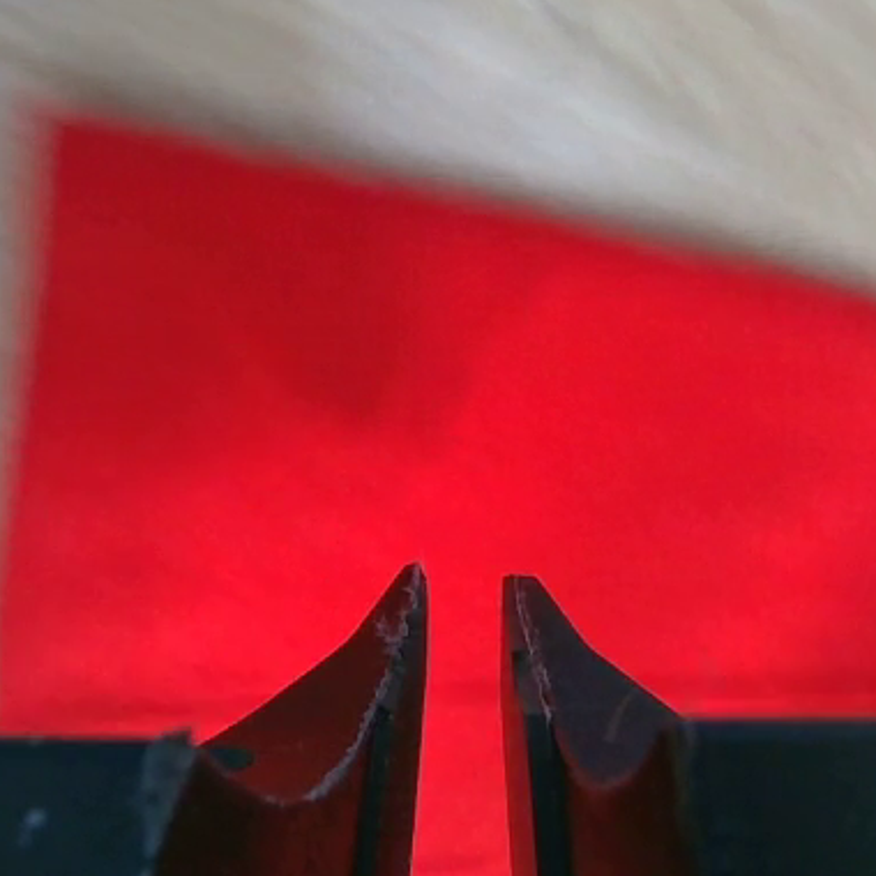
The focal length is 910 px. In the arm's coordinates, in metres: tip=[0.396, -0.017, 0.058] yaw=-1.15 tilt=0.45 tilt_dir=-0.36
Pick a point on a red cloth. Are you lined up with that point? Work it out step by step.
Red cloth: pixel (805, 496)
Going straight down, the gripper lands at: (401, 461)
Error right in the picture ≈ 0.103 m
Error up in the picture ≈ -0.031 m
Picture right, in the arm's axes = (cos(yaw), sin(yaw)) = (cos(-1.15), sin(-1.15)) = (0.408, -0.913)
Picture up, in the arm's axes = (-sin(yaw), cos(yaw)) = (0.913, 0.408)
Move = error right × picture right + error up × picture up = 0.103 × (0.408, -0.913) + (-0.031) × (0.913, 0.408) = (0.014, -0.107) m
Goal = tip + move = (0.396, -0.017) + (0.014, -0.107) = (0.410, -0.124) m
Length of the move = √(0.014² + (-0.107)²) = 0.108 m
Lined up (within 0.02 m)? 0.108 ≥ 0.02, so no
